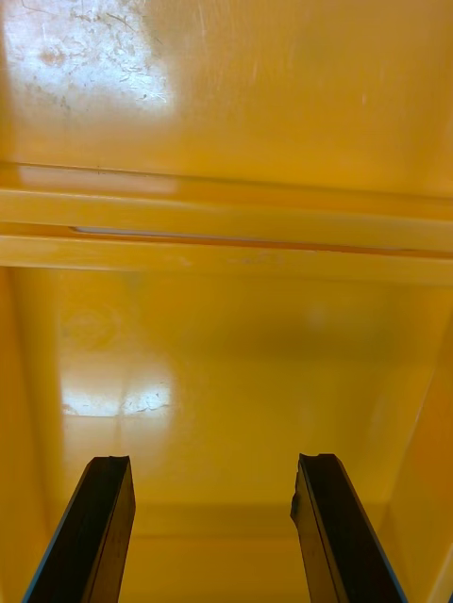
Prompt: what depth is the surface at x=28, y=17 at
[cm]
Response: 18.5 cm.

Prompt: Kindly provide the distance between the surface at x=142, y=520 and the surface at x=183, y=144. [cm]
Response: 30.8 cm.

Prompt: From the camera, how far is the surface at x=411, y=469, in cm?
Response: 30.2 cm.

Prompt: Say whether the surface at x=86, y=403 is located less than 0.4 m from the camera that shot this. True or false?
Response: True.

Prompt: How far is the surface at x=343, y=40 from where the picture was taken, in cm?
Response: 19.6 cm.

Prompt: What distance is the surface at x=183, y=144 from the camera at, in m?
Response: 0.211 m.

